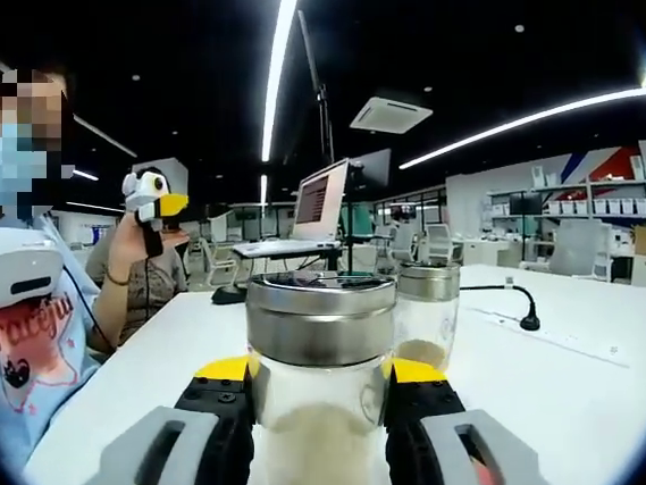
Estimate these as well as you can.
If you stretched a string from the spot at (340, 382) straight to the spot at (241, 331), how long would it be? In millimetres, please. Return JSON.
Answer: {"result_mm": 323}
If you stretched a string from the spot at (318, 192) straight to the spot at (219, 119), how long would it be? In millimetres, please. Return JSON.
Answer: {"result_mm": 3175}
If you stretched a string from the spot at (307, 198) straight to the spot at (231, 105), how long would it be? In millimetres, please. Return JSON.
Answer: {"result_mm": 2760}
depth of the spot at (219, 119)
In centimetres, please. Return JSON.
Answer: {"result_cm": 301.9}
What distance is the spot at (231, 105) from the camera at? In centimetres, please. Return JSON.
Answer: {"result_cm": 269.5}
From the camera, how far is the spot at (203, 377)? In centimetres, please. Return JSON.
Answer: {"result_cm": 7.9}
